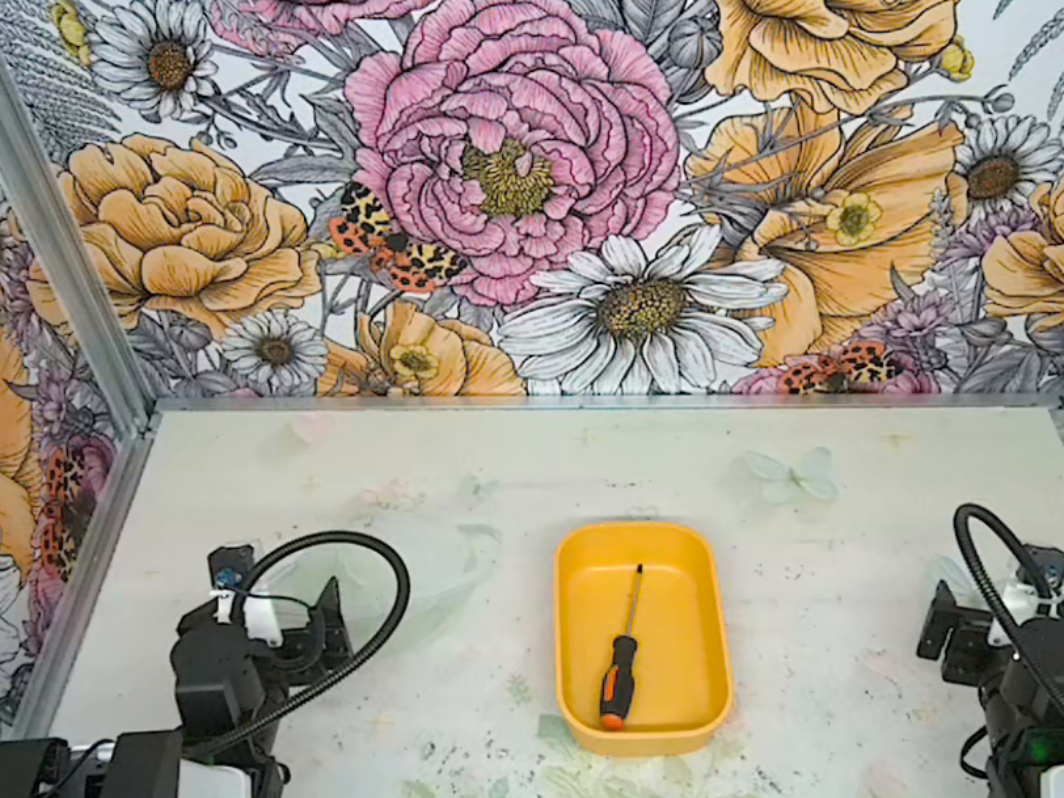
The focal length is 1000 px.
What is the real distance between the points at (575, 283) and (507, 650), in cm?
42.7
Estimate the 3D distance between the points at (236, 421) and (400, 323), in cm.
24.6
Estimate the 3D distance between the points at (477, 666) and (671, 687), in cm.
19.6
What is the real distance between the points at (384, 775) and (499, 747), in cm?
11.0
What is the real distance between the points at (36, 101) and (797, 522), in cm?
89.9
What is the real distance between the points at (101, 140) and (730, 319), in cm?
70.3
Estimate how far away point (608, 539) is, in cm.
102.7
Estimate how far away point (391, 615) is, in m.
0.741
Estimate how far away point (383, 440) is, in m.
1.220
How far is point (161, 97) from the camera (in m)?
0.974
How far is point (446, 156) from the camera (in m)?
1.025
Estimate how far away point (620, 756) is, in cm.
93.8
